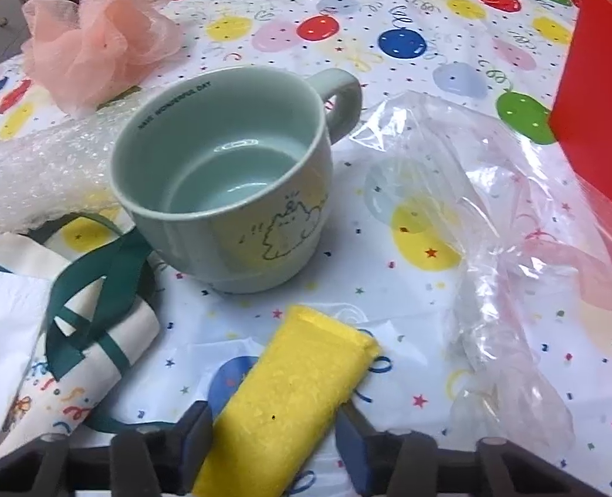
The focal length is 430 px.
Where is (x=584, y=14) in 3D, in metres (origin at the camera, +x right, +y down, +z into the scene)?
(0.148, -0.131, 0.174)

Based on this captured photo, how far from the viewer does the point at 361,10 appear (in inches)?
13.52

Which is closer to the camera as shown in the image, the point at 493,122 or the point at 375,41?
the point at 493,122

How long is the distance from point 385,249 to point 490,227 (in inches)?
2.13

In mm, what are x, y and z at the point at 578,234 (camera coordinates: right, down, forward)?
(145, -12, 201)

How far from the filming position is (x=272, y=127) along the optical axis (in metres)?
0.196

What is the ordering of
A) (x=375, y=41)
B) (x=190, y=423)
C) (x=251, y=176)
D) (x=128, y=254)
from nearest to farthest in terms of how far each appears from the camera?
(x=190, y=423), (x=128, y=254), (x=251, y=176), (x=375, y=41)

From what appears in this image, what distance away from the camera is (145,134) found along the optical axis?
177 mm

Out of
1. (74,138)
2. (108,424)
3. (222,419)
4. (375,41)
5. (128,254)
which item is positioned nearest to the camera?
(222,419)

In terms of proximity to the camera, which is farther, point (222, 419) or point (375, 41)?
point (375, 41)

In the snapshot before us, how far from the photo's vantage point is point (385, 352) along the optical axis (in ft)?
0.586

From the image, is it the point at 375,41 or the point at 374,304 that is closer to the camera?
the point at 374,304

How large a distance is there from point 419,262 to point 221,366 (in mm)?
102

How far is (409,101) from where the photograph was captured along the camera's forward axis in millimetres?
221

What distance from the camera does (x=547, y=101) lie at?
26.1cm

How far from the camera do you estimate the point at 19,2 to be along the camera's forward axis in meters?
0.825

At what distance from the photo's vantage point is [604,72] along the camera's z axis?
17.3 centimetres

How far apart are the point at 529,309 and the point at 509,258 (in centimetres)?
3.6

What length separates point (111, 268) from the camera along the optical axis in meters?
0.185

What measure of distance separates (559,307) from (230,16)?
1.178 ft

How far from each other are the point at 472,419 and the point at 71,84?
1.099ft

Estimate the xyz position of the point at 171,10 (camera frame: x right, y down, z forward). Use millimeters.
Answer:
(-135, -258, 399)

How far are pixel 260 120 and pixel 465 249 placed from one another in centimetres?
10.6
